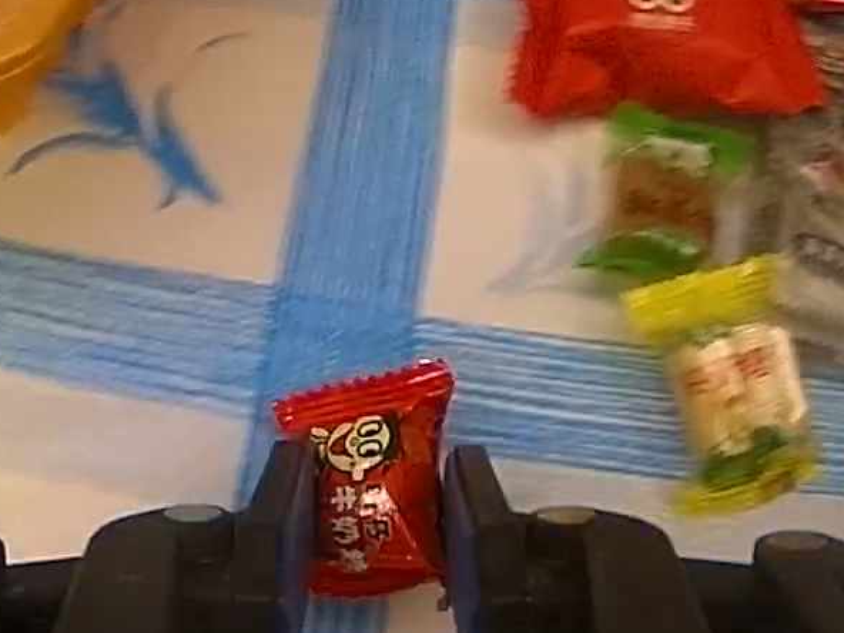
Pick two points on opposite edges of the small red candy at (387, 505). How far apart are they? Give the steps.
Physical size ≈ 3.2 cm
Opposite edges: (359, 378), (405, 587)
Apparent size = √((405 − 359)² + (587 − 378)²) = 214 px
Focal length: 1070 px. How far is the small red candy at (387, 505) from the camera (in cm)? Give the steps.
Distance from the camera = focal length × physical size / apparent size = 1070 × 3.2 / 214 = 16.0 cm
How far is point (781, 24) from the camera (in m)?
0.221
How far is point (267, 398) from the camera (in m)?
0.184
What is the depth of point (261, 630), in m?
0.095
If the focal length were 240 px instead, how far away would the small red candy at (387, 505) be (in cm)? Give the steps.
Distance from the camera = focal length × physical size / apparent size = 240 × 3.2 / 214 = 3.6 cm
